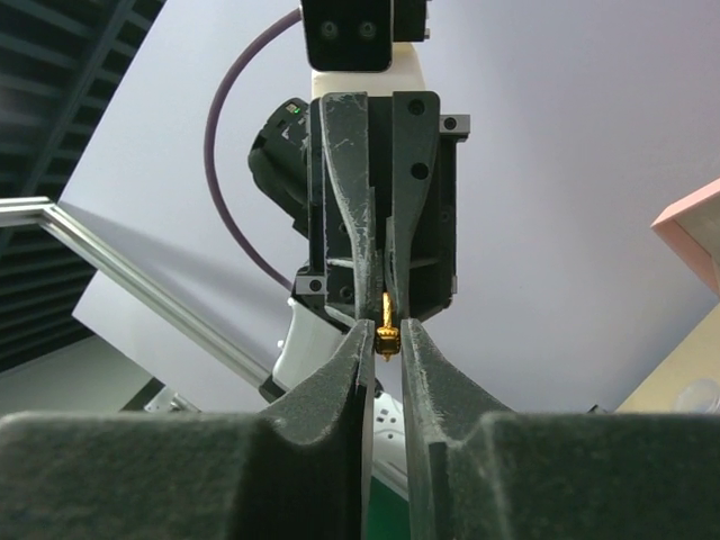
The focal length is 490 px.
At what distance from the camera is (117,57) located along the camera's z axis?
258.9cm

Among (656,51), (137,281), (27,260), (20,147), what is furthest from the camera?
(27,260)

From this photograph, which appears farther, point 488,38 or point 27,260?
point 27,260

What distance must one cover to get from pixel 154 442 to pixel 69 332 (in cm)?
448.3

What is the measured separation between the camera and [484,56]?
26.42 inches

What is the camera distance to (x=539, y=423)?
0.108 ft

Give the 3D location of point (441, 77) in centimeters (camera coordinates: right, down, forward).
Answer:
(11.7, -27.3, 69.0)

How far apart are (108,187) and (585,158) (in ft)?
2.501

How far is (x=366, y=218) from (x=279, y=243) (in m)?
0.615

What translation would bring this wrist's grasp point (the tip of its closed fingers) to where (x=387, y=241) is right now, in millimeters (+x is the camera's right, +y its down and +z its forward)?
(2, -29, 38)

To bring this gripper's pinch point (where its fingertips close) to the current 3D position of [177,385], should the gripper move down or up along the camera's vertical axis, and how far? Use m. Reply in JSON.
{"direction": "down", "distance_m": 0.229}

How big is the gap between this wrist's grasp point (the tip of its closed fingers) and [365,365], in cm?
4.4

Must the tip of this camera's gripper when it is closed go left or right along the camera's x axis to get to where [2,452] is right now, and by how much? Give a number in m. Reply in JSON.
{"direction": "left", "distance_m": 0.033}

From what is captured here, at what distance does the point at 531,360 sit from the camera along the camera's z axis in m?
0.735

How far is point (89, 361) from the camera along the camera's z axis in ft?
13.072

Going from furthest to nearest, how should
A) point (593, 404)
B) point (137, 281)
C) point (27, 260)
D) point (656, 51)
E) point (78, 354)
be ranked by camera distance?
point (78, 354) → point (27, 260) → point (137, 281) → point (593, 404) → point (656, 51)

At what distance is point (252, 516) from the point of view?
0.033m

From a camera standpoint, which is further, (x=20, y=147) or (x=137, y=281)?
(x=20, y=147)

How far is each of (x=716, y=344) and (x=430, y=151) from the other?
23.20 inches

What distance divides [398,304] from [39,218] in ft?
2.844

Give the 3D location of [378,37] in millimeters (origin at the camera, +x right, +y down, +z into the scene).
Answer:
(9, -110, 231)

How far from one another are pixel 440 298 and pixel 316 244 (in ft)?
0.221

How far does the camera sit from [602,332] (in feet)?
2.307

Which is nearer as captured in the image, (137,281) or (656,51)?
(656,51)

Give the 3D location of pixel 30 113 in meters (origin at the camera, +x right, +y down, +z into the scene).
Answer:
(-1.599, -0.764, 2.485)

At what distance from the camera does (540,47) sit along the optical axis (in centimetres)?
65.3

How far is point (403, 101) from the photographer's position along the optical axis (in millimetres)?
217
